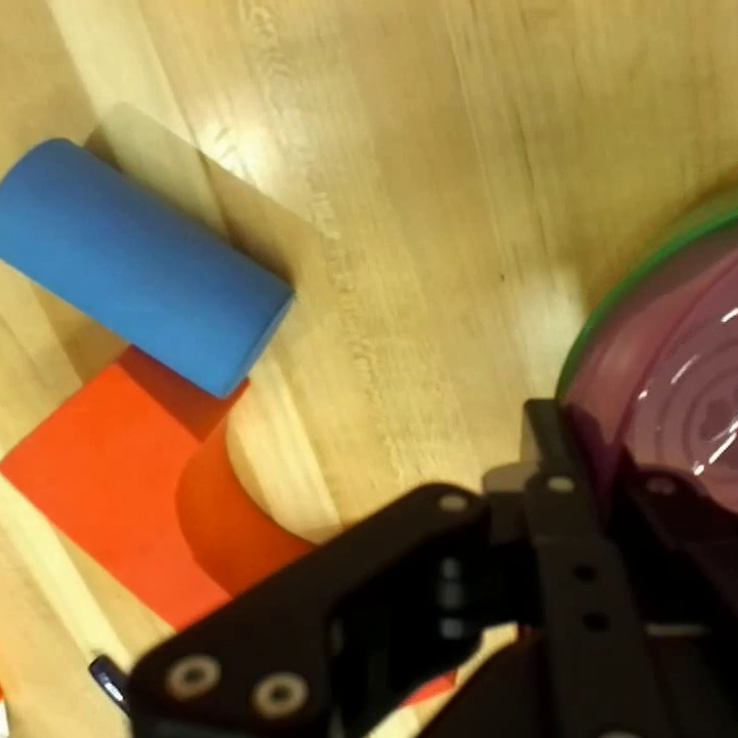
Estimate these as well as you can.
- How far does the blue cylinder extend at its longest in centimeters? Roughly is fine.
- 8 cm
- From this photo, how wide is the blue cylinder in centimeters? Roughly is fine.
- 4 cm
